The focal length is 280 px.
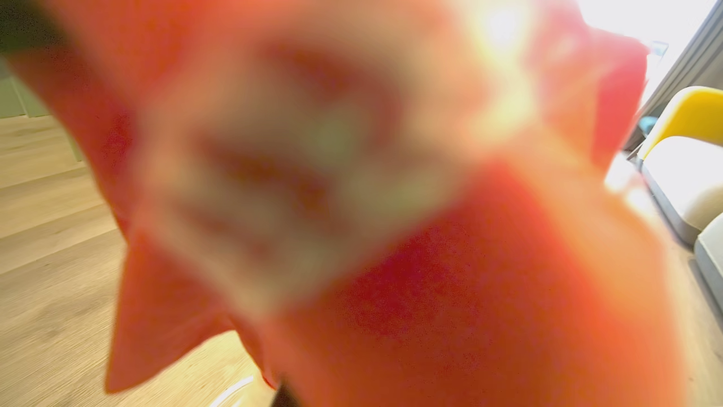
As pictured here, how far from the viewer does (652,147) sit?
2057mm

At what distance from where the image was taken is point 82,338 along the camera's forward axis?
1.920 feet

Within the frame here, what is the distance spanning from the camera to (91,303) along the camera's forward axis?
2.161 feet

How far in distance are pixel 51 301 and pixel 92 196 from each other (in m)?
0.513

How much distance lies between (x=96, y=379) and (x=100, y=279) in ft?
0.998

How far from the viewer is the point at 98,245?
818mm

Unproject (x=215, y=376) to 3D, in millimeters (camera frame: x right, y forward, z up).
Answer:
(-298, 562, -356)

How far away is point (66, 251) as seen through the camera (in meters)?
0.781

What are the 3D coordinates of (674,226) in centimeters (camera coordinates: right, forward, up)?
(155.6, 132.1, -11.6)

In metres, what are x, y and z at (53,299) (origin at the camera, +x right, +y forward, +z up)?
(-0.757, 0.650, -0.237)

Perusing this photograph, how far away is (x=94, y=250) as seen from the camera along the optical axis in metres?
0.798

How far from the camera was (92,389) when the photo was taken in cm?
50.7

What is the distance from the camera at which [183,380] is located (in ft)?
1.791

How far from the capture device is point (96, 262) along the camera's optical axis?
0.764 meters
